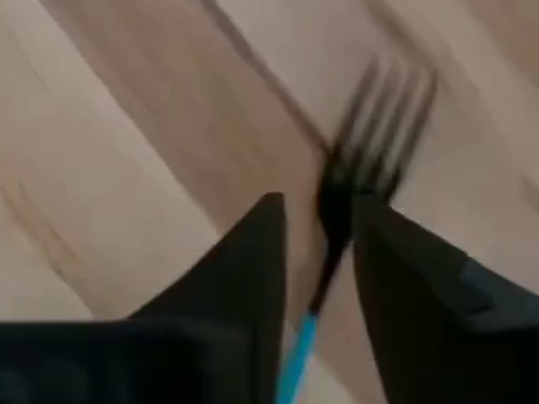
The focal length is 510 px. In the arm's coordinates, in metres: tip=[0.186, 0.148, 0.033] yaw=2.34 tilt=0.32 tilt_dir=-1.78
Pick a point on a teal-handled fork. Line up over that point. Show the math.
Teal-handled fork: pixel (368, 149)
Going straight down, the gripper lands at: (338, 174)
Error right in the picture ≈ 0.009 m
Error up in the picture ≈ 0.008 m
Picture right, in the arm's axes = (cos(yaw), sin(yaw)) = (cos(2.34), sin(2.34)) = (-0.696, 0.718)
Picture up, in the arm's axes = (-sin(yaw), cos(yaw)) = (-0.718, -0.696)
Move = error right × picture right + error up × picture up = 0.009 × (-0.696, 0.718) + 0.008 × (-0.718, -0.696) = (-0.012, 0.001) m
New position = tip + move = (0.186, 0.148) + (-0.012, 0.001) = (0.174, 0.149) m
Length of the move = √((-0.012)² + 0.001²) = 0.012 m
Already lined up (within 0.02 m)? 0.012 < 0.02, so yes
